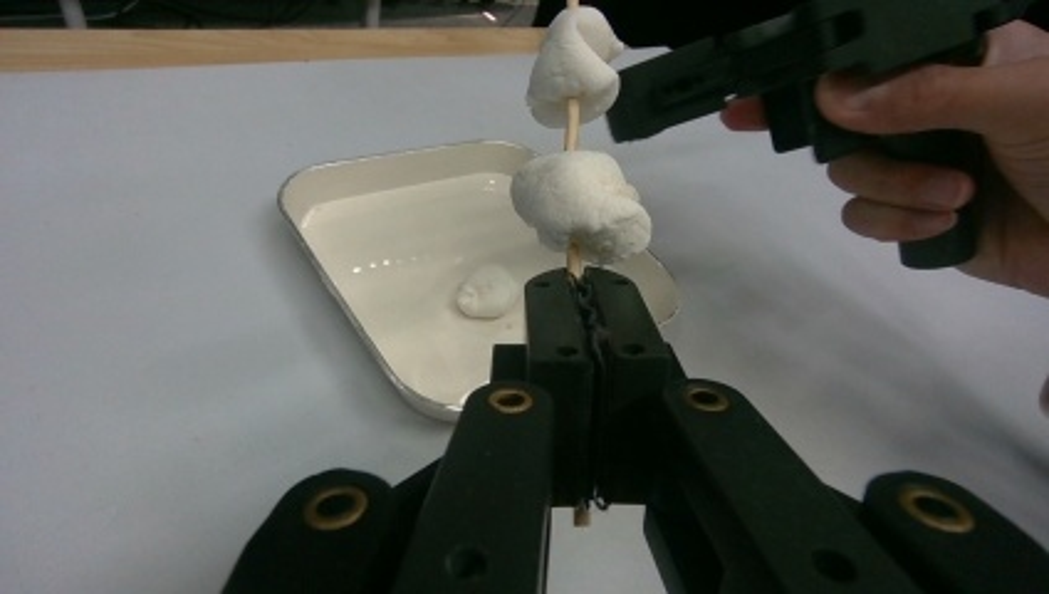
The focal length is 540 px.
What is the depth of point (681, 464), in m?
0.066
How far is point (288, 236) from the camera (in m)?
0.243
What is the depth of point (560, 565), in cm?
17.2
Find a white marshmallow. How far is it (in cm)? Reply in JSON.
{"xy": [572, 73], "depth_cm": 14.6}
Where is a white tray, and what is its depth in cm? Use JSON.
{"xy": [402, 216], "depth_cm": 27.0}
